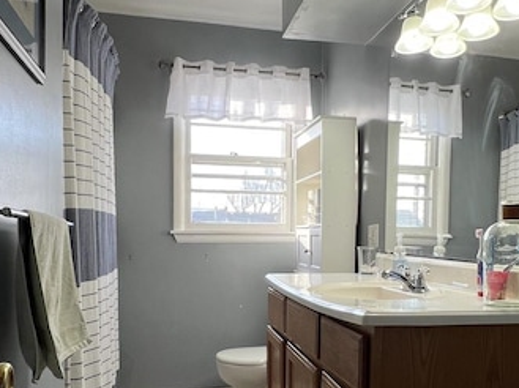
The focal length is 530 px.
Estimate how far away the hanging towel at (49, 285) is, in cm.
126.1
